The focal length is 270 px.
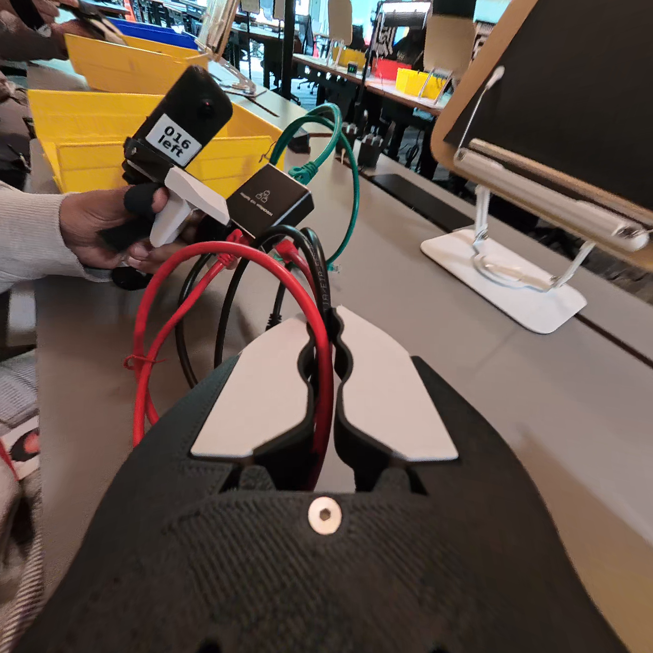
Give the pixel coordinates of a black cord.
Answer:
(319, 254)

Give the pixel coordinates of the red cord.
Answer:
(307,293)

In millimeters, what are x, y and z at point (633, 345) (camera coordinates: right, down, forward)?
(415, 25, 371)

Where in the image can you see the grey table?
(459, 388)

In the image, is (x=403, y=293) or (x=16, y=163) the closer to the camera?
(x=403, y=293)

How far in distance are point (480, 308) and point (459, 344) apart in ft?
0.29

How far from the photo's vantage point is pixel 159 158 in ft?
0.65

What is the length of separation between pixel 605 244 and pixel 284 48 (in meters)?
1.68

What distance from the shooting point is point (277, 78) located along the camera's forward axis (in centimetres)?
367.1

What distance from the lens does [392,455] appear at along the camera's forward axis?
6.5cm

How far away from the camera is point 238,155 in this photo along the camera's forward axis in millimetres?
391

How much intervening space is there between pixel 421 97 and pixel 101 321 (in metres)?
2.37

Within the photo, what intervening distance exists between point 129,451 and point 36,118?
49.5 cm

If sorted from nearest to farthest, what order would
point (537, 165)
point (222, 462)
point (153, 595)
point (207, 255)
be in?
point (153, 595), point (222, 462), point (207, 255), point (537, 165)

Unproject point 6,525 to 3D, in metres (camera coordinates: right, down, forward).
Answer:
(-0.225, 0.140, 0.193)

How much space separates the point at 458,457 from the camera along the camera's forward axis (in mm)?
65

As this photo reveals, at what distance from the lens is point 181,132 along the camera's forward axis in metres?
0.26

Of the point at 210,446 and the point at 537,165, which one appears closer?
the point at 210,446

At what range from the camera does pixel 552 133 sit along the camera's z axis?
0.938 feet

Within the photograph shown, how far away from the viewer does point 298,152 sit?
67.6 cm
